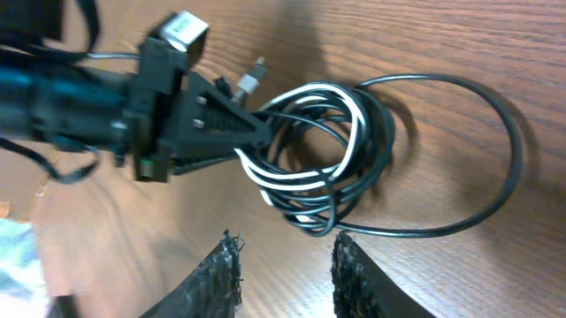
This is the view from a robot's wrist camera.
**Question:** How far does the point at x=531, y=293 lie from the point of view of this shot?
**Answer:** ~14.8 cm.

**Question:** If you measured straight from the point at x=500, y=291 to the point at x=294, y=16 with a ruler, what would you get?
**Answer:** ~30.6 cm.

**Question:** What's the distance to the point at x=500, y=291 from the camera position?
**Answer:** ~15.5 cm.

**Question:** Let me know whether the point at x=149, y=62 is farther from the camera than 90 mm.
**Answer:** Yes.

